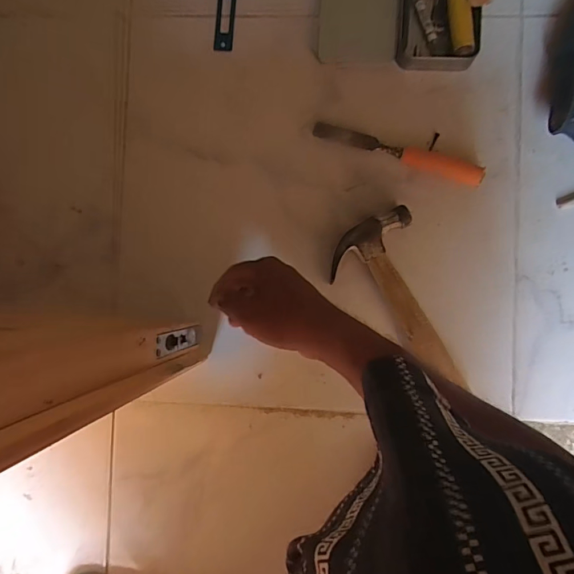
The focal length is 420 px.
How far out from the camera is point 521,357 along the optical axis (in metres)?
0.52

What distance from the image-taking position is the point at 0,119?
21.39 inches

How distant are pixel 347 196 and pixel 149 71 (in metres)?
0.31

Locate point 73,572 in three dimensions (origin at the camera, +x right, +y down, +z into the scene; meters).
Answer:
(-0.275, 0.367, 0.544)

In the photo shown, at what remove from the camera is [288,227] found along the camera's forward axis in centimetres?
53.0

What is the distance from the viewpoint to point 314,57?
0.54 metres

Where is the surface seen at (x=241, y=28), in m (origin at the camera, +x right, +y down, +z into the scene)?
(-0.059, -0.337, 0.550)

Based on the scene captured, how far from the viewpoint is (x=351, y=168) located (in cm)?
53.2

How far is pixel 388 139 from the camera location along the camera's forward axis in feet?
1.74

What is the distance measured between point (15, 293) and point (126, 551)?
14.34 inches

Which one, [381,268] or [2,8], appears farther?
[2,8]

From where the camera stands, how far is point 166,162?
550mm

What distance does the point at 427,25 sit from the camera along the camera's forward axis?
0.53 m

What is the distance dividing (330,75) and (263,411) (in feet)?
1.44

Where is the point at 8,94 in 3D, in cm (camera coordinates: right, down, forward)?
(-35.9, -24.8, 54.4)

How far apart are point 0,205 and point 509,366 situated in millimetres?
670

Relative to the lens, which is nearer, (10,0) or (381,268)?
(381,268)

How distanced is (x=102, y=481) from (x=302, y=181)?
46.9 centimetres

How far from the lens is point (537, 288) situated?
518mm

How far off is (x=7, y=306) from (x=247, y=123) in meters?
0.39
